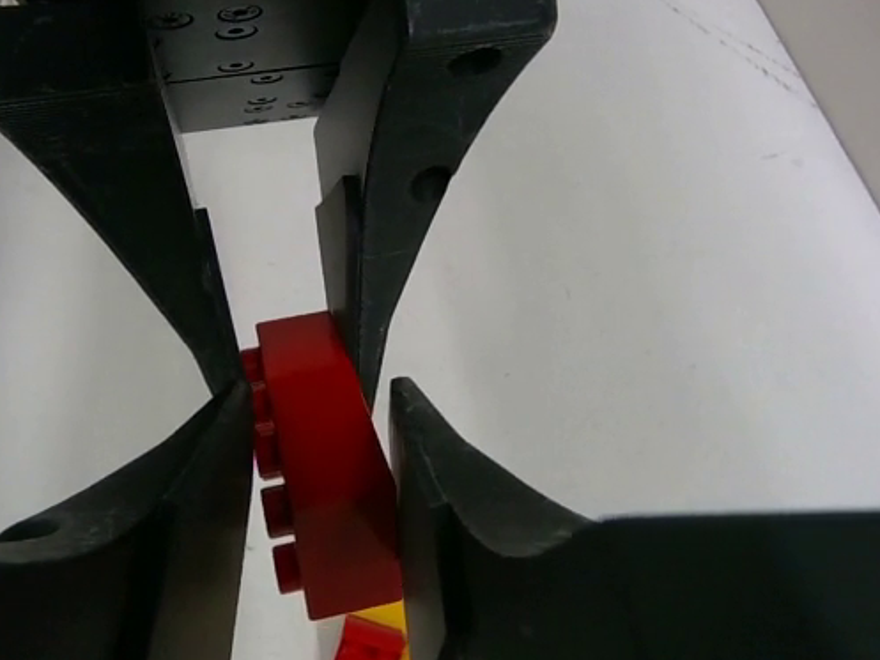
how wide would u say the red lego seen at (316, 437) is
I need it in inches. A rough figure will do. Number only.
1
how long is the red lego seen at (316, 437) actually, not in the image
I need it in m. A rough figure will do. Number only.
0.07
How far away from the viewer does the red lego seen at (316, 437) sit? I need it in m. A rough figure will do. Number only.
0.14
